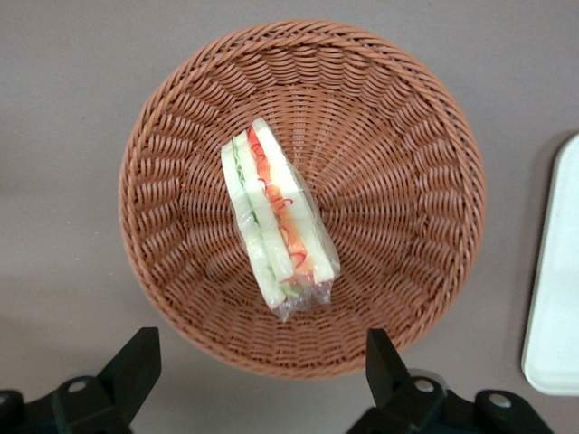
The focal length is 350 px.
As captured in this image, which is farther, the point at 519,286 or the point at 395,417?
the point at 519,286

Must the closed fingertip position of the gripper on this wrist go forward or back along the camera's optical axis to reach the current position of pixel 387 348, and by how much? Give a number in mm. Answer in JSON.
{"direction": "back", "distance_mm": 36}

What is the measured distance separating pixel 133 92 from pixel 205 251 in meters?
0.16

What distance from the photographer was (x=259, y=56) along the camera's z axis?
261mm

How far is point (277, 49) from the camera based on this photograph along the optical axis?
25.4 cm

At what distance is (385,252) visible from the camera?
0.33 m

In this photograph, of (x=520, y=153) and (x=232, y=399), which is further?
(x=232, y=399)

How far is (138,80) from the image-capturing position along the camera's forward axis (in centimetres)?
31.3

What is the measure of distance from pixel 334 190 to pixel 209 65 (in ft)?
0.47

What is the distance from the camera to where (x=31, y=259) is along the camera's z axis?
35.6cm

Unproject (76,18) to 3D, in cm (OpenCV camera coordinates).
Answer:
(-18.7, -17.7, 30.4)

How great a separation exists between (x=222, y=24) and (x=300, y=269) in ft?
0.74

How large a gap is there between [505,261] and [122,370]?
346 mm

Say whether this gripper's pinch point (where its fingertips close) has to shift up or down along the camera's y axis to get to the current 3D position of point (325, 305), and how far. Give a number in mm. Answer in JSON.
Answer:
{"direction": "down", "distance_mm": 28}

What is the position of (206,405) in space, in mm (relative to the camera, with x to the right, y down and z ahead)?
(-95, 205, 389)

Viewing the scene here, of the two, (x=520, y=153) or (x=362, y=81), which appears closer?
(x=362, y=81)

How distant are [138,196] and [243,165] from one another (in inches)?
4.07

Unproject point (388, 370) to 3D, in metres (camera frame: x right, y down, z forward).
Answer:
(0.031, 0.048, 0.114)

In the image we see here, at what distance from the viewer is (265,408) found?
38.7 cm

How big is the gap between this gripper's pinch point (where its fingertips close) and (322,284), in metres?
0.07

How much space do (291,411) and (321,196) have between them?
24.5 cm

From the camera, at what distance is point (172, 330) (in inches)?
14.52

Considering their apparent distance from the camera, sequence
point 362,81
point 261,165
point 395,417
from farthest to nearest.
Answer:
point 362,81 > point 261,165 > point 395,417

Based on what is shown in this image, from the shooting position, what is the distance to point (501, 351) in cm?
36.1

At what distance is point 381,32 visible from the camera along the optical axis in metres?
0.30

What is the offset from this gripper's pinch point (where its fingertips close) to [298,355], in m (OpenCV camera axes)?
(0.018, 0.071, 0.158)

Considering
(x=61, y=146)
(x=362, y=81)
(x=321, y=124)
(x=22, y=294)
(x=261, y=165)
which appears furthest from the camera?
(x=22, y=294)
